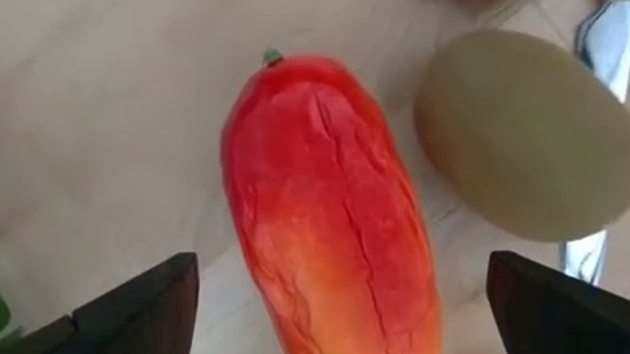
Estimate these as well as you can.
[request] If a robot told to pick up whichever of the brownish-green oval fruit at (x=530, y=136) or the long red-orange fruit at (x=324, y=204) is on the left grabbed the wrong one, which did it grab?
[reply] the brownish-green oval fruit
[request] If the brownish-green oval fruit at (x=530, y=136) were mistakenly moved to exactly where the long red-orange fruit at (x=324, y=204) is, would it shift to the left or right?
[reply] left
